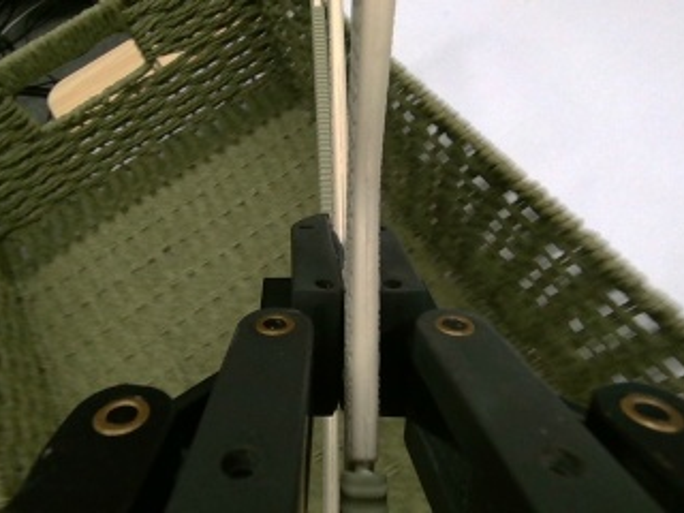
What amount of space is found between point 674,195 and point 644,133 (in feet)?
0.160

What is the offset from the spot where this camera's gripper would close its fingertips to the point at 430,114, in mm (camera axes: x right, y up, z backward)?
(36, 64, -94)

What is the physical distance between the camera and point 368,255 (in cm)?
7.6

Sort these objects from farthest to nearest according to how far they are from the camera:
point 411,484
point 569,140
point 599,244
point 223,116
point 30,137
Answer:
point 223,116 → point 569,140 → point 30,137 → point 411,484 → point 599,244

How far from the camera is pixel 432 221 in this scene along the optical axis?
26.7 cm

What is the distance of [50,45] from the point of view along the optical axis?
25.4 centimetres

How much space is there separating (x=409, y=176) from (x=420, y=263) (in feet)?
0.192

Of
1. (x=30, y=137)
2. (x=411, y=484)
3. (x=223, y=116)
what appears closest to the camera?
(x=411, y=484)

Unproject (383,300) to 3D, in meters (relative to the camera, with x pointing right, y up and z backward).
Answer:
(0.008, -0.008, -0.087)

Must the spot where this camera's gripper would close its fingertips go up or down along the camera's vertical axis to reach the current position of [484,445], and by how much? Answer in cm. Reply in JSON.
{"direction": "down", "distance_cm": 2.1}

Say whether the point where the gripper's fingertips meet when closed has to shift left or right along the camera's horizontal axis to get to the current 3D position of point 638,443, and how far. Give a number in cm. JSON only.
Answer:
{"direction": "right", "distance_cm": 3.4}

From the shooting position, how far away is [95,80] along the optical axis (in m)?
0.400

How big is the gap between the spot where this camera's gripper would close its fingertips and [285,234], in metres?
0.206

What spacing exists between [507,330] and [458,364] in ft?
0.696

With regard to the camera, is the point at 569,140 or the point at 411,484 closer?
the point at 411,484

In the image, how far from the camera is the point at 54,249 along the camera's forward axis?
1.070 feet

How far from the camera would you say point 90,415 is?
0.058 metres

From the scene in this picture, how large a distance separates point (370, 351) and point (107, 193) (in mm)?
328

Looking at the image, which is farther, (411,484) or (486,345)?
(411,484)

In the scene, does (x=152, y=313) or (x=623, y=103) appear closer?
(x=152, y=313)

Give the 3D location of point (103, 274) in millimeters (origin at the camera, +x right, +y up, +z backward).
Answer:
(-167, -13, -314)

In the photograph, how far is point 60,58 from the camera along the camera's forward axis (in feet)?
0.864

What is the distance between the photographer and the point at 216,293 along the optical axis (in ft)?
0.981

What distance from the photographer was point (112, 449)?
0.176ft

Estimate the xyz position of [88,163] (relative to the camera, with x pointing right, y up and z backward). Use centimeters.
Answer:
(-18.7, 6.9, -32.8)

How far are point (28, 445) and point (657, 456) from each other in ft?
0.914

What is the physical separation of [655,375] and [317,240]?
14.3 cm
